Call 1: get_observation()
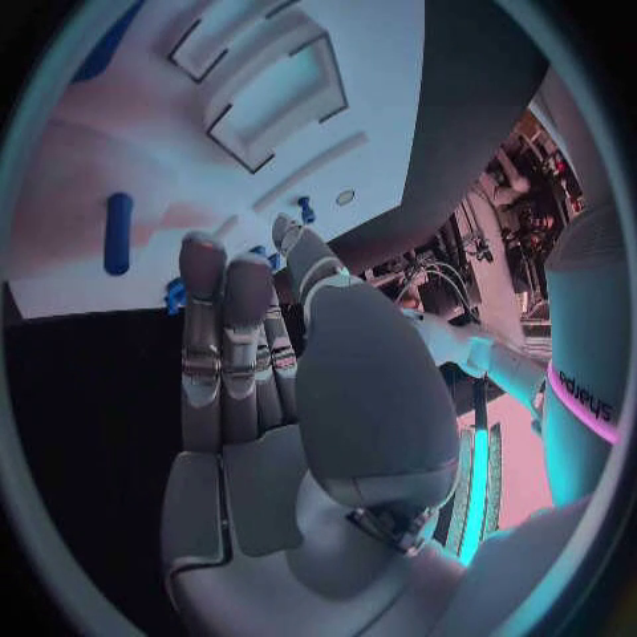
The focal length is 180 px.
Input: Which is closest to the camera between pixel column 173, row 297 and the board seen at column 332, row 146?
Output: board seen at column 332, row 146
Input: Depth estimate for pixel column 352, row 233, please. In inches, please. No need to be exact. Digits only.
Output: 12
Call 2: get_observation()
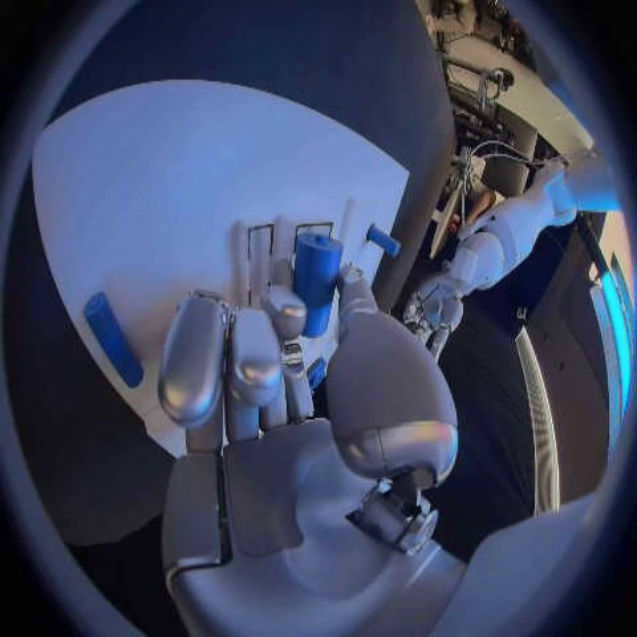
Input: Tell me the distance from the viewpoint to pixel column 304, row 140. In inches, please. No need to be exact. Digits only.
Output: 4
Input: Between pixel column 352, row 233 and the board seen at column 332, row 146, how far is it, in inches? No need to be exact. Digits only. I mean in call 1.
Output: 8
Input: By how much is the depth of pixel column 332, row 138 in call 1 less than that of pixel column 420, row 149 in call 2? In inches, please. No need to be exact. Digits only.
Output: 4
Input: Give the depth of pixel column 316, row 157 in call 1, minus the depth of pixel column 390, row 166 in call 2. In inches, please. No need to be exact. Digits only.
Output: -3
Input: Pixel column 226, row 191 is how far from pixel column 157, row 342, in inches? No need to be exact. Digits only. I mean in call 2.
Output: 4
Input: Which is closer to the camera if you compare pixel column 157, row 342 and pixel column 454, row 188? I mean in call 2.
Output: pixel column 157, row 342
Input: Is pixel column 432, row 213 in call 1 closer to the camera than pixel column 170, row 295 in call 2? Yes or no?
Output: no
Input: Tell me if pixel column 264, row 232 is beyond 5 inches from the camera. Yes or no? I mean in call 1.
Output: yes
